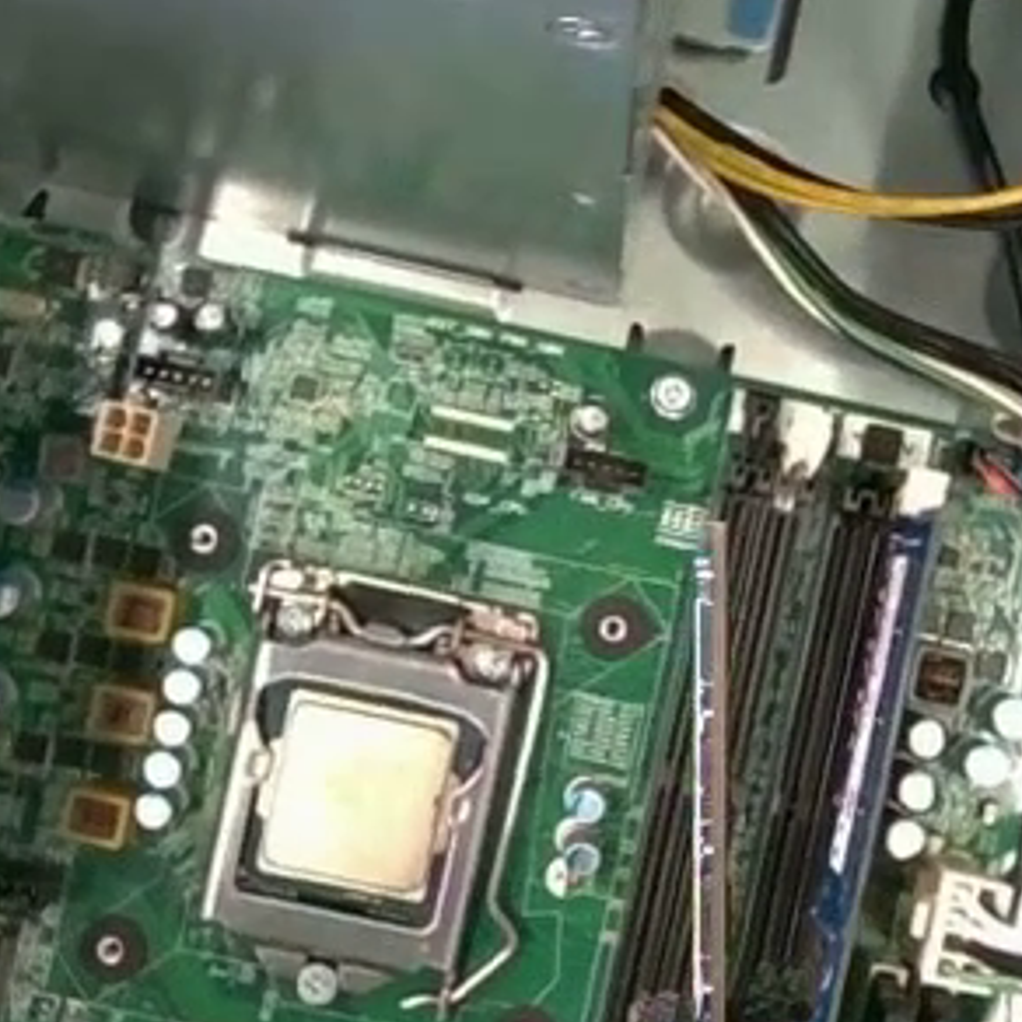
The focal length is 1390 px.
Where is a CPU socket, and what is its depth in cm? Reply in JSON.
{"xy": [390, 736], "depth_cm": 24.3}
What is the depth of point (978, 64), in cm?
26.7
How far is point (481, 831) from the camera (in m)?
0.243
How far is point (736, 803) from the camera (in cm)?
24.5
